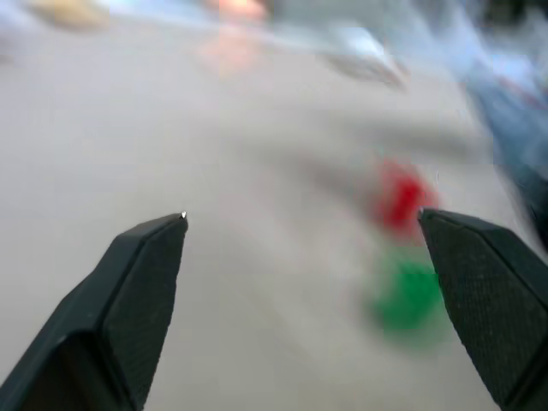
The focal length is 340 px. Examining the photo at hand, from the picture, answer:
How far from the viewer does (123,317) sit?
0.061 metres

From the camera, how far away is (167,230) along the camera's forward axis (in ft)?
0.280

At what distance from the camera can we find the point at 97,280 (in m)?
0.063

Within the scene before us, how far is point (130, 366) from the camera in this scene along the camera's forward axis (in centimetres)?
6.3

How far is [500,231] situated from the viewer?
0.246 feet

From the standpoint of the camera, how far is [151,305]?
0.240 feet

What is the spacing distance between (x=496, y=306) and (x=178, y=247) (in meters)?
0.077

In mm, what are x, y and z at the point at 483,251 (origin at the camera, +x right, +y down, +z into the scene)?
(46, 10, 73)

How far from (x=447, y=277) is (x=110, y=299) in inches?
3.12

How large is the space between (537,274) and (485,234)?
1.4cm

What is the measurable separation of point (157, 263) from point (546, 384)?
0.259ft

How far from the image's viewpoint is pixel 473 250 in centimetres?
7.6

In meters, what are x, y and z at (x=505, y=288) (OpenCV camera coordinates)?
(0.046, 0.017, 0.066)

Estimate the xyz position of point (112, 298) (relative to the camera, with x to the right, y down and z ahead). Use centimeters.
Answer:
(-2.9, 1.7, 6.0)

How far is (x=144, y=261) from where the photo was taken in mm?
70

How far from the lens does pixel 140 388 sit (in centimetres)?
6.7

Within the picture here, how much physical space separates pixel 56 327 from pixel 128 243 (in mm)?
22
